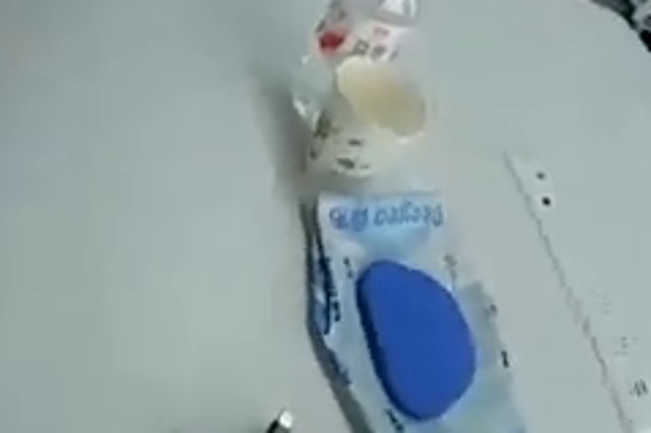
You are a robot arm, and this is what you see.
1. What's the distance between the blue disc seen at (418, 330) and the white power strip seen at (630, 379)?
approx. 0.223 metres
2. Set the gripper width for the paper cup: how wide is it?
approx. 0.068 metres
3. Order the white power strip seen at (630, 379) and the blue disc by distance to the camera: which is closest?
the blue disc
